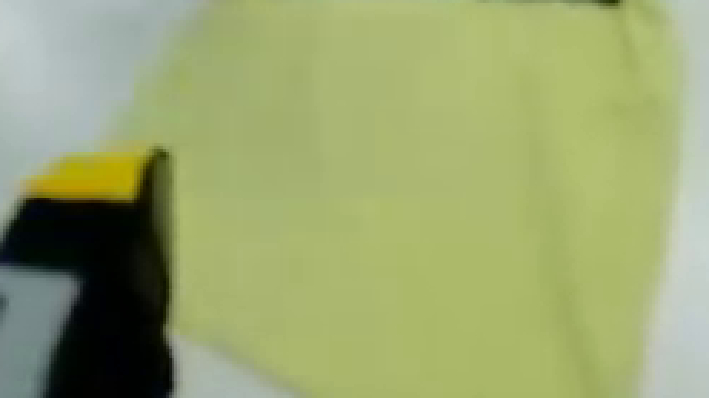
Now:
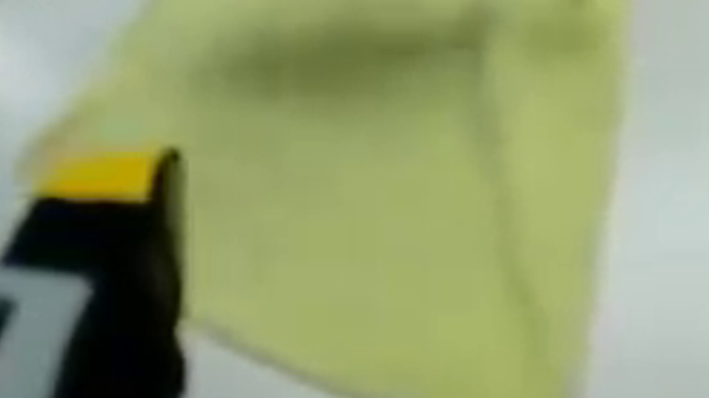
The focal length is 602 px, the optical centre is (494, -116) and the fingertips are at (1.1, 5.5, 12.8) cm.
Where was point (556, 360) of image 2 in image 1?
out of view
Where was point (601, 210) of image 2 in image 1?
[656, 262]
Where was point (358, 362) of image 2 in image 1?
out of view
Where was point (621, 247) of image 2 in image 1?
[671, 298]
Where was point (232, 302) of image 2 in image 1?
[262, 330]
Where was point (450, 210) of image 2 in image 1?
[500, 255]
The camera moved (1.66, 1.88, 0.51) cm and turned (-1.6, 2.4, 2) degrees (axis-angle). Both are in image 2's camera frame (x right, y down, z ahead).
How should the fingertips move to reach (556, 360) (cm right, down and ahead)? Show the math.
In image 1: out of view, so can't triangulate
Depth ≈ 13.8 cm
Right of the camera ≈ 1.8 cm
Down from the camera ≈ 14.2 cm
Offset = (right, down, depth) - fingertips = (1.8, 14.2, 13.8) - (1.1, 5.5, 12.8) = (0.7, 8.7, 1.0) cm
Would the fingertips close on that exact spot? no
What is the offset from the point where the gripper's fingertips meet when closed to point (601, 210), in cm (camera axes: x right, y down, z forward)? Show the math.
In image 1: (656, 262)
Lens distortion: too large to triangulate
Depth ≈ 18.1 cm
Right of the camera ≈ 3.6 cm
Down from the camera ≈ 11.1 cm
Offset = (right, down, depth) - fingertips = (3.6, 11.1, 18.1) - (1.1, 5.5, 12.8) = (2.5, 5.6, 5.3) cm
Would the fingertips close on that exact spot? no
